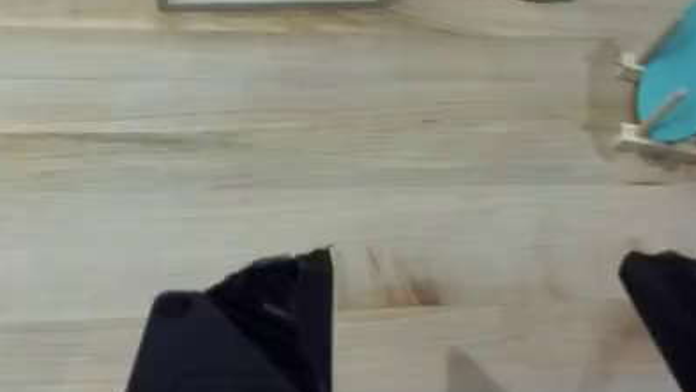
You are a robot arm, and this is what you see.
The distance between the lens and the surface at (204, 272) is 43.4 cm.
The surface at (559, 375) lies at roughly 43.7 cm from the camera.
The surface at (509, 94) and the surface at (502, 122) are 2.8 cm apart.
The distance between the lens and the surface at (509, 94) is 52.4 cm.
As far as I can tell, the surface at (366, 237) is 45.9 cm from the camera.
In this image, the depth of the surface at (502, 122) is roughly 51.3 cm.
